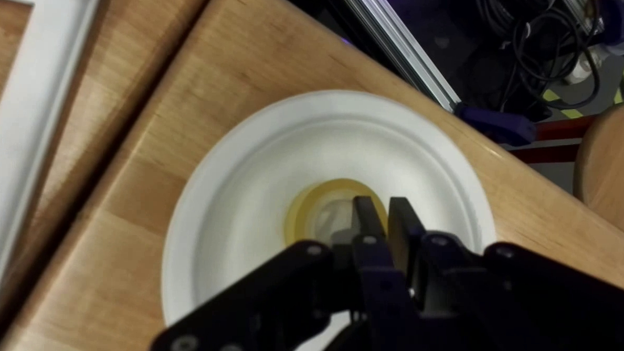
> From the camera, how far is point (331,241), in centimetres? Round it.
18
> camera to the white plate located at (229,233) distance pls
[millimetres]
162
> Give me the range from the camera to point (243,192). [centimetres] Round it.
16
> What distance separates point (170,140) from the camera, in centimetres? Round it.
17
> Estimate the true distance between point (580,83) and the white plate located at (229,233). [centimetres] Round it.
204
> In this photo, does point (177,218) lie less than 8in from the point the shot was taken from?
yep
